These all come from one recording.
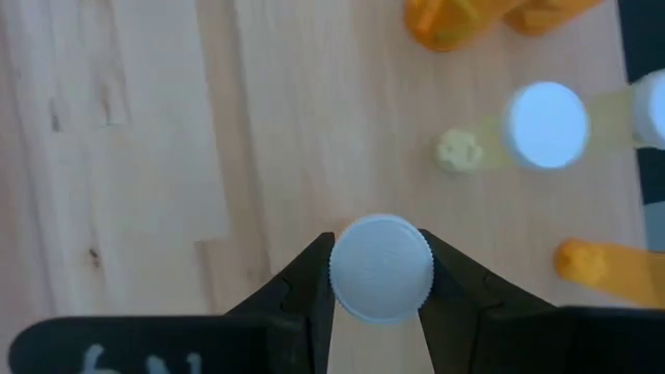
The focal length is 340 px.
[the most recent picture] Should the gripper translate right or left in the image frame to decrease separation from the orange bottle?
right
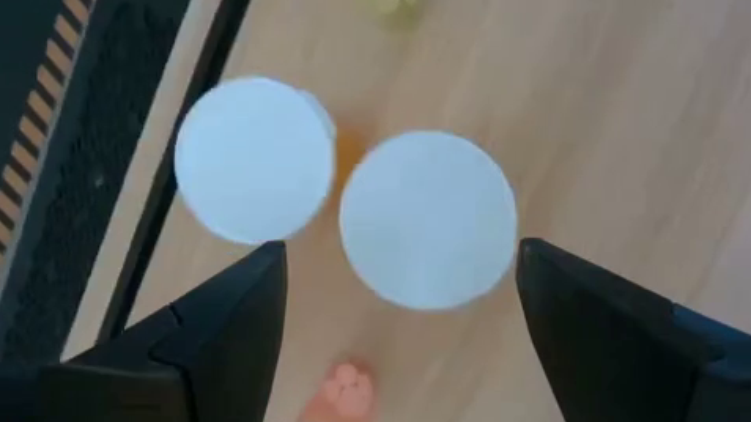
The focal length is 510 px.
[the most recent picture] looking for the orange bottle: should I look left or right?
left
